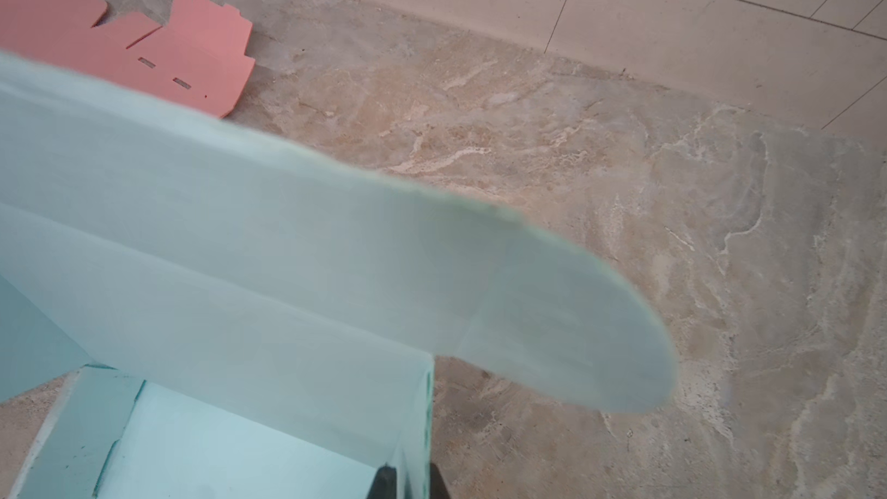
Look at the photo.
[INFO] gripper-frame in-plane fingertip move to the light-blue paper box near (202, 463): 10.3 centimeters to the left / 8.4 centimeters down
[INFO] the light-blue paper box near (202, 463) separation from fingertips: 15.1 centimeters
